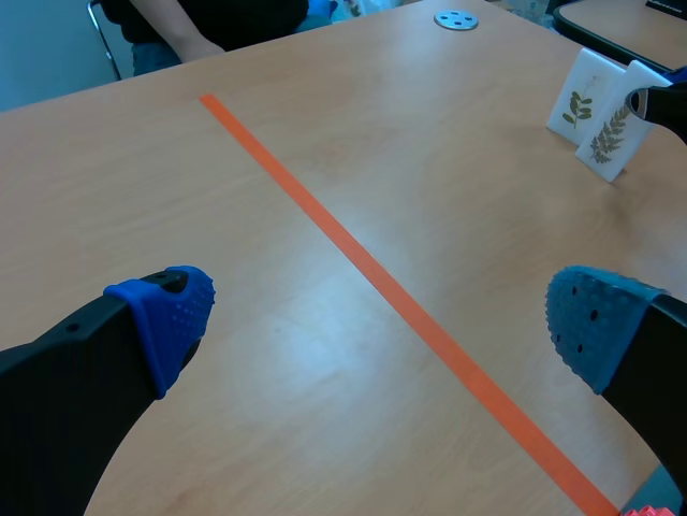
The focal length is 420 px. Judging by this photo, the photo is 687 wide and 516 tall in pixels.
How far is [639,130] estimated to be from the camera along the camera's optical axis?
16.52 inches

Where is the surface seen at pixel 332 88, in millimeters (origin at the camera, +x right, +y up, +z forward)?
(-19, 224, 531)

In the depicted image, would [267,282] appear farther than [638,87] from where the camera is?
No

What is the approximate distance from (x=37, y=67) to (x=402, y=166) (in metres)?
0.898

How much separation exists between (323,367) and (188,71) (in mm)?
438

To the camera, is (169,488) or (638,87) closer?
(169,488)

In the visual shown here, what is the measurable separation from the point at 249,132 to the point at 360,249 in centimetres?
20.3

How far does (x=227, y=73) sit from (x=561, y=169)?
0.423 metres

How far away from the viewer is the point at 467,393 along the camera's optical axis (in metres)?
0.309

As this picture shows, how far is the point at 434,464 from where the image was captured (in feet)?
0.917

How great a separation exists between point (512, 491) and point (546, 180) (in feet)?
1.035

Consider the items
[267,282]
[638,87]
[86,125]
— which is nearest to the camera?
[267,282]

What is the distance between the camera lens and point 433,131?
1.602 feet

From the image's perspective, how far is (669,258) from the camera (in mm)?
392

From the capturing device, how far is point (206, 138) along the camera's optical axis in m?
0.465

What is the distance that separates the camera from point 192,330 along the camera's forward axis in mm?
100

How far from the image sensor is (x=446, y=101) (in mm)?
524

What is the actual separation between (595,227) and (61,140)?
1.848 feet

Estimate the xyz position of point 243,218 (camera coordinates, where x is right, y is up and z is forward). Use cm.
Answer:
(-9.8, 4.5, 39.8)

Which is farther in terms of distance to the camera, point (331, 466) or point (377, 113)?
point (377, 113)

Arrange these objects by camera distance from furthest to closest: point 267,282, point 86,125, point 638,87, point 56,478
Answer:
point 86,125 > point 638,87 > point 267,282 > point 56,478

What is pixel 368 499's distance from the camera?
0.266 metres

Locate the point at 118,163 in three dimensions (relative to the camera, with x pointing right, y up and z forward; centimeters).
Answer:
(-23.7, 10.6, 43.5)
